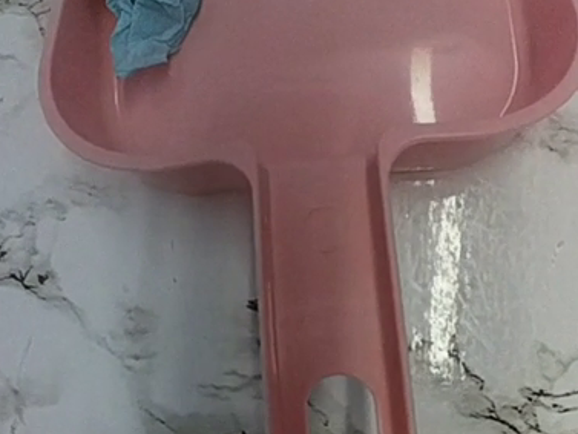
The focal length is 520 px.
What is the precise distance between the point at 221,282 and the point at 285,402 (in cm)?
5.1

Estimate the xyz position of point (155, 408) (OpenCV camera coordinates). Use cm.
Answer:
(-3.8, 5.2, 13.3)

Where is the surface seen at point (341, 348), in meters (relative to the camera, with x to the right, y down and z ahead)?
(0.010, 0.025, 0.095)

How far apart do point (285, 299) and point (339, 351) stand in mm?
15

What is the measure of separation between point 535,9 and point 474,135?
59mm

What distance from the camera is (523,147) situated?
0.430 ft

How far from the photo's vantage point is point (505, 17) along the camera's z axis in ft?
0.447

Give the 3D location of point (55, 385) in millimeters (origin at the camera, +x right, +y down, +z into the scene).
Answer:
(-70, 48, 137)

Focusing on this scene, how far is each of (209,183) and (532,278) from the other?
0.287ft

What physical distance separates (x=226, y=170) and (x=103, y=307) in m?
0.058

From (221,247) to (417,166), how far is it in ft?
0.181

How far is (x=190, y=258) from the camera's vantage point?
138mm

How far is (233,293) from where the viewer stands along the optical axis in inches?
5.30

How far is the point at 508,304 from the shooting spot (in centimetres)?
12.5

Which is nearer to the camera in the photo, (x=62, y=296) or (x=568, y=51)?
(x=568, y=51)

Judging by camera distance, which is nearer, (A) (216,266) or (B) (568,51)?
(B) (568,51)

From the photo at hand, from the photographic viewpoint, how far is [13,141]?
152 mm

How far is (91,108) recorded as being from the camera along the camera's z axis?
13.4 cm

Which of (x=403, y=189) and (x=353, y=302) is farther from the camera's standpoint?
(x=403, y=189)

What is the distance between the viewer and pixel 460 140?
10.3 cm

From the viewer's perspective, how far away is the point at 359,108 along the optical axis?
137 mm
